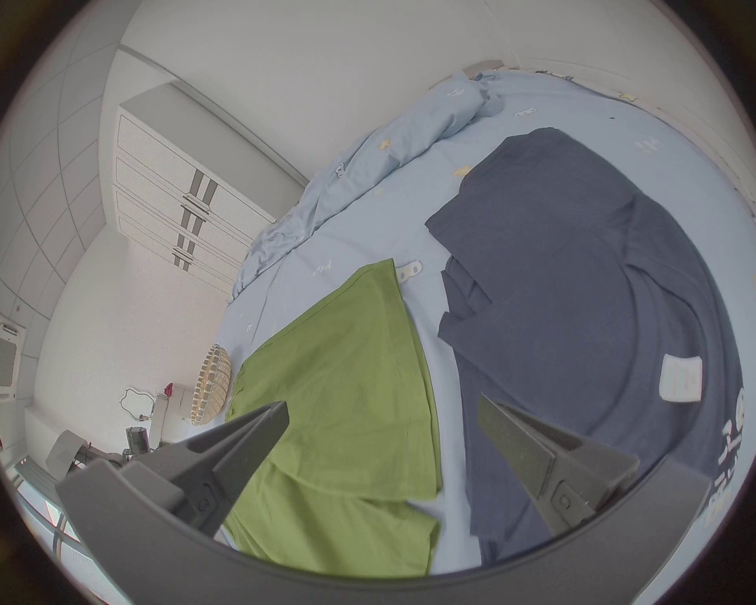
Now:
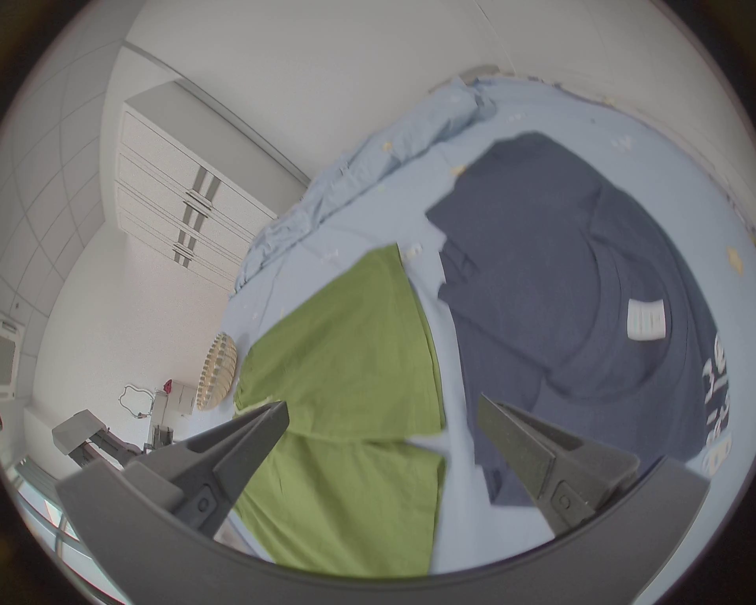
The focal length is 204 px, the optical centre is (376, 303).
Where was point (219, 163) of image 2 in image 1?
[215, 166]
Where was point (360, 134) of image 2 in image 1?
[359, 134]
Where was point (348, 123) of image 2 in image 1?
[346, 123]
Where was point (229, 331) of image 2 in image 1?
[223, 343]
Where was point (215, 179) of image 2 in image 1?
[212, 182]
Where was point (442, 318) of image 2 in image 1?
[444, 360]
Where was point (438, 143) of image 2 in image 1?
[440, 142]
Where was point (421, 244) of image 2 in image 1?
[421, 261]
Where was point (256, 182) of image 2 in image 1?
[253, 185]
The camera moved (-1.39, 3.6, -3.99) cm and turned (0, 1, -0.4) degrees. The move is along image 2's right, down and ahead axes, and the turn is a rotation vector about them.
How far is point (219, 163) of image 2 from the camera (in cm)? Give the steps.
Match in image 1: (215, 166)
Lens distortion: too large to triangulate
Depth by eye ≈ 93.9 cm
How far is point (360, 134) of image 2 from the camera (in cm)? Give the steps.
Match in image 1: (359, 134)
Lens distortion: too large to triangulate
Depth by eye ≈ 119.5 cm
